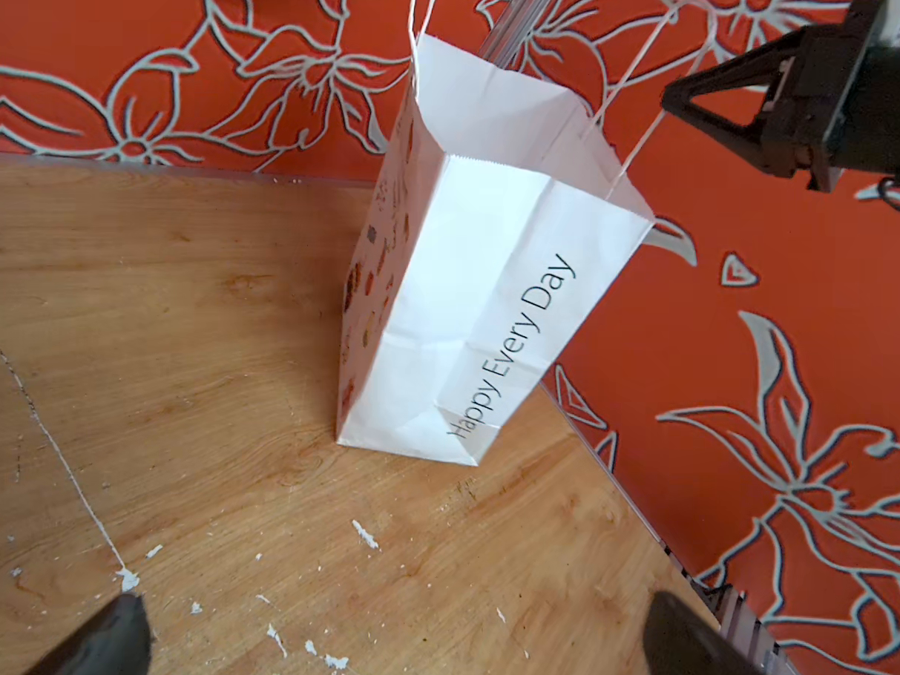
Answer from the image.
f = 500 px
what's the forward distance to the bag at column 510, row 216 from the fingertips along the gripper's axis
Measure in centimetres. A rough figure will do. Digits only.
Answer: 24
If you want to line up with the bag, is it a left or a right move?
Answer: right
wrist cam: the bag above or below the jaws' center line, how far
Measure in centimetres. A rough figure will do. Digits only. Count up as positive.
Answer: 1
